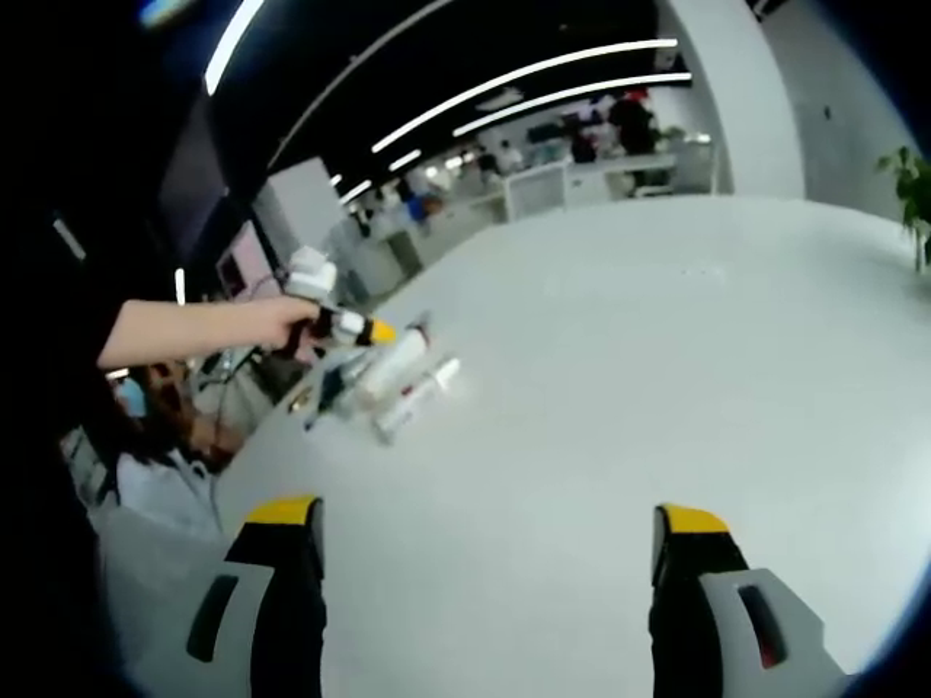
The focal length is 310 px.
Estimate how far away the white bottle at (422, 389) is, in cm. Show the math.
True size: about 12.1 cm
Endpoints: (378, 431), (457, 357)
Size in the image = sqrt((457 - 378)^2 + (431 - 357)^2) = 108 px
Depth = focal length * true size / size in the image = 310 * 12.1 / 108 = 34.7 cm
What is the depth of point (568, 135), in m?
3.772
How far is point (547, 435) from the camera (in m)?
0.247
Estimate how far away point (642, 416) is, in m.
0.222
